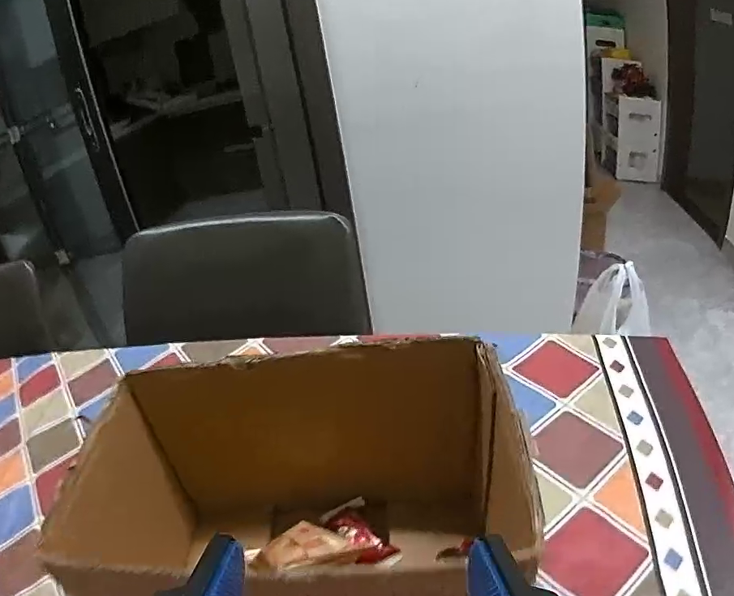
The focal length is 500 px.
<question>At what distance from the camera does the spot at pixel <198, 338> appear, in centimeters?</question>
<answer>65.4 cm</answer>
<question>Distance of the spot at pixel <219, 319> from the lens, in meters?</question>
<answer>0.642 m</answer>
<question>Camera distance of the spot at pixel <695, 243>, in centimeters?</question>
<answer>218.9 cm</answer>
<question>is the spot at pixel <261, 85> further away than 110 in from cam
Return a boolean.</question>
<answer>false</answer>
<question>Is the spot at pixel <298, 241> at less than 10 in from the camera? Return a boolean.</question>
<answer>false</answer>
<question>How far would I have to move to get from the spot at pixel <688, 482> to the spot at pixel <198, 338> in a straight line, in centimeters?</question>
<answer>59.9 cm</answer>
